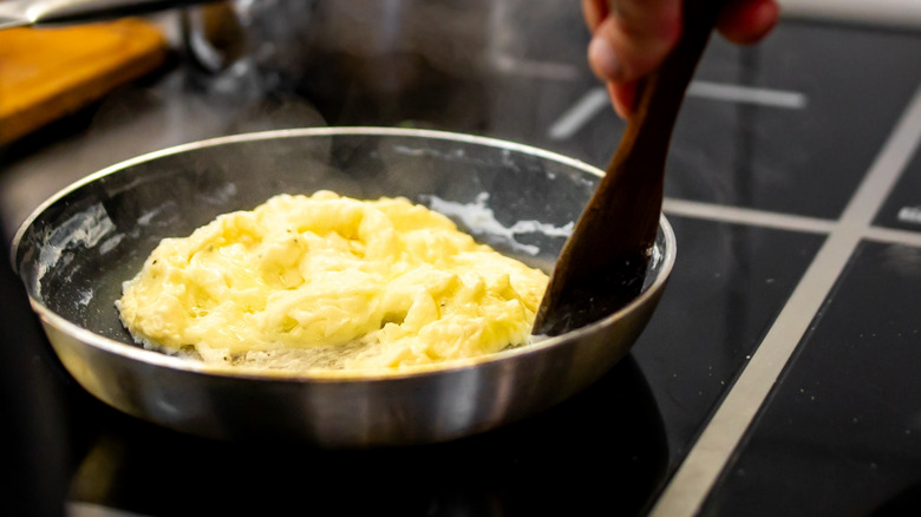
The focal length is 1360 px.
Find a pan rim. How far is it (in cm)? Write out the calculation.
Position in the image: (327, 377)
Edges: (15, 268), (672, 268)
Apparent size = 672 - 15 = 657 px
Actual size: about 21.2 cm
Distance from the camera = focal length * actual size / apparent size = 1360 * 21.2 / 657 = 43.9 cm
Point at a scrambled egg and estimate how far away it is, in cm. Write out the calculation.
Position in the image: (332, 287)
Edges: (123, 287), (544, 287)
Apparent size = 544 - 123 = 421 px
Actual size: about 16.6 cm
Distance from the camera = focal length * actual size / apparent size = 1360 * 16.6 / 421 = 53.6 cm
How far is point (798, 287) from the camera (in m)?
0.605
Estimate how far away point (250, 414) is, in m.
0.443
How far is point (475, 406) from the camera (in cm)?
45.2
